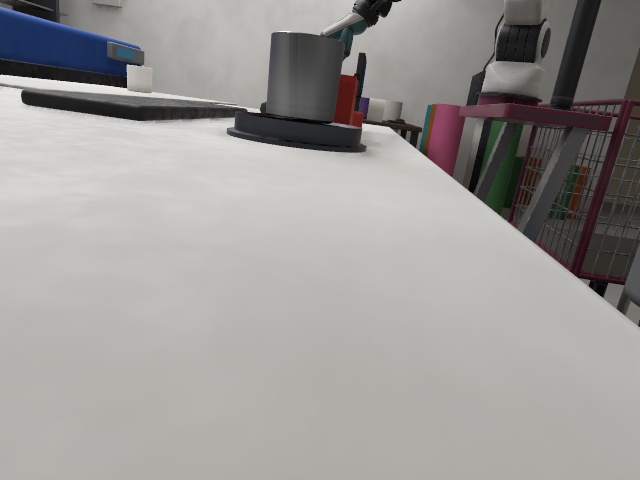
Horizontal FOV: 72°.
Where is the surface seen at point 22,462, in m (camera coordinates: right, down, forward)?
(-0.042, 0.031, 0.062)

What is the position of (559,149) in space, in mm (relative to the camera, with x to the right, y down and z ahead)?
(522, -197, 962)

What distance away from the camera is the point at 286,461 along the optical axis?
0.068 metres

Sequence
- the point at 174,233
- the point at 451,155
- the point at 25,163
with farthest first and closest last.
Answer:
the point at 451,155 → the point at 25,163 → the point at 174,233

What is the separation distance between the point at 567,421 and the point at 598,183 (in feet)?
3.463

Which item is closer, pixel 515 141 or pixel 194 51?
pixel 515 141

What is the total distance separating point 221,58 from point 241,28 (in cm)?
41.5

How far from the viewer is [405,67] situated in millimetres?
5075

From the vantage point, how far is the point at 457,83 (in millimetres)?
5061

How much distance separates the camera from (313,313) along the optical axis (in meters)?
0.118

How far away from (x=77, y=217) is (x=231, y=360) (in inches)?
4.46

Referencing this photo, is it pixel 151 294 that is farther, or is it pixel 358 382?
pixel 151 294

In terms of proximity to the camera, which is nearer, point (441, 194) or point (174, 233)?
point (174, 233)

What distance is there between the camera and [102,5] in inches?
206.66

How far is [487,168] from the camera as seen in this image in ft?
4.691

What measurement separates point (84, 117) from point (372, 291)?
55.6 centimetres

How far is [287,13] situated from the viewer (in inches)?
198.99

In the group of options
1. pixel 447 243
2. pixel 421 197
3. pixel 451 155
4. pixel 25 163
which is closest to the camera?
pixel 447 243

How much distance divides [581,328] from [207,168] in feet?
0.834

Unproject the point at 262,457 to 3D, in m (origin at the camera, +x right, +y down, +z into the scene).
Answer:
(-0.009, 0.034, 0.068)

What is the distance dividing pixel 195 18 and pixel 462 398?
5.920m

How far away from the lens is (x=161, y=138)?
0.452m

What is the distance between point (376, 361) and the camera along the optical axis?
3.90 inches
